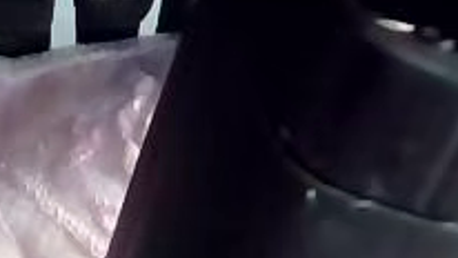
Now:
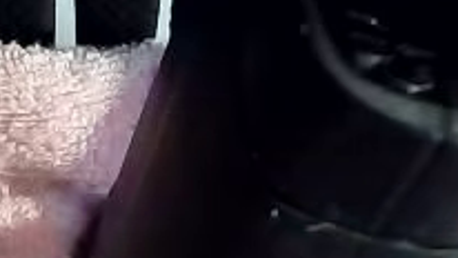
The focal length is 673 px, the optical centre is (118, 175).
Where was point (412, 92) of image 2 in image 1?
on the gripper
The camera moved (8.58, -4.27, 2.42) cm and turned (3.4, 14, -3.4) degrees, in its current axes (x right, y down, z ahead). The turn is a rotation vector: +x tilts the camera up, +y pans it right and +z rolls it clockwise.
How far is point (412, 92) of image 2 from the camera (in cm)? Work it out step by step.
Match in image 1: it moves with the camera, so can't triangulate
Depth by eye ≈ 4.8 cm
